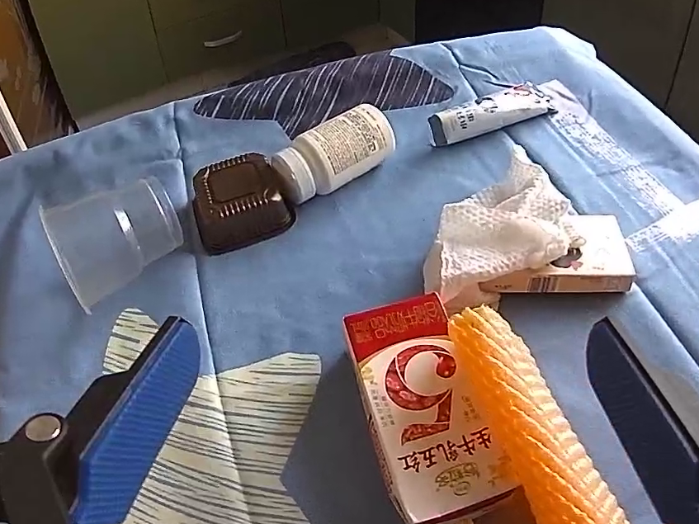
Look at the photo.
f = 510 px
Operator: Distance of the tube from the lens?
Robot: 402mm
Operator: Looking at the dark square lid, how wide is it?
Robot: 65mm
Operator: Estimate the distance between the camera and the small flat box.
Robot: 292mm
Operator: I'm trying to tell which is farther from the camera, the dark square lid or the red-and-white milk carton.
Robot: the dark square lid
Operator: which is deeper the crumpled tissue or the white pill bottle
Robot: the white pill bottle
